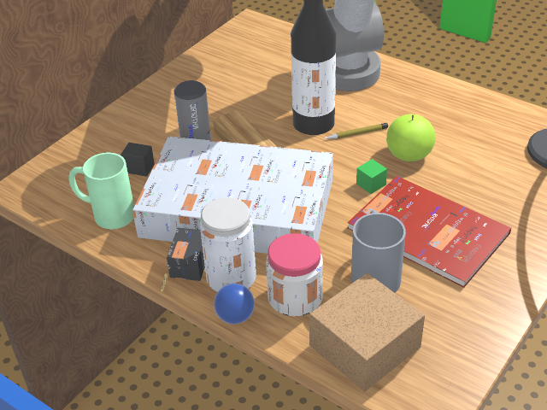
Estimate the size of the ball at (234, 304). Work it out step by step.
Actual size ≈ 5.5 cm
Opposite edges: (234, 284), (234, 324)
Size in the image = 324 - 284 = 40 px
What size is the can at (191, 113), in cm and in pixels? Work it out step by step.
Actual size ≈ 9.9 cm
Opposite edges: (188, 80), (195, 139)
Size in the image = √((195 - 188)² + (139 - 80)²) = 59 px
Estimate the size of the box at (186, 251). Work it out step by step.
Actual size ≈ 7.4 cm
Opposite edges: (184, 278), (189, 229)
Size in the image = √((189 - 184)² + (278 - 229)²) = 49 px
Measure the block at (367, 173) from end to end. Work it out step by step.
Actual size ≈ 5.3 cm
Opposite edges: (357, 167), (384, 184)
Size in the image = √((384 - 357)² + (184 - 167)²) = 32 px
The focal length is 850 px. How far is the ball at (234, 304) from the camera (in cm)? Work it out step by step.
Depth = focal length × actual size / size in the image = 850 × 5.5 / 40 = 116.9 cm
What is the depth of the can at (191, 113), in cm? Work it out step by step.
Depth = focal length × actual size / size in the image = 850 × 9.9 / 59 = 142.6 cm
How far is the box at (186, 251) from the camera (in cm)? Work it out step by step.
Depth = focal length × actual size / size in the image = 850 × 7.4 / 49 = 128.4 cm
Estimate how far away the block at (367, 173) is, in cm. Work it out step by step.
Depth = focal length × actual size / size in the image = 850 × 5.3 / 32 = 140.8 cm
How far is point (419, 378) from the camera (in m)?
1.12
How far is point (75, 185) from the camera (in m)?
1.36
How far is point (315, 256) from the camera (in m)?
1.16
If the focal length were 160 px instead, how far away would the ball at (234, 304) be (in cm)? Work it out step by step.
Depth = focal length × actual size / size in the image = 160 × 5.5 / 40 = 22.0 cm
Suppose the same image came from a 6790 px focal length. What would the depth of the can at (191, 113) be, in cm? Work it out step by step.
Depth = focal length × actual size / size in the image = 6790 × 9.9 / 59 = 1139.3 cm
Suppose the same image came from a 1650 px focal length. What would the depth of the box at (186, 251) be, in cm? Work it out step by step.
Depth = focal length × actual size / size in the image = 1650 × 7.4 / 49 = 249.2 cm
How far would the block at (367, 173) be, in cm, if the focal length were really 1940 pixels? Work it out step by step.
Depth = focal length × actual size / size in the image = 1940 × 5.3 / 32 = 321.3 cm
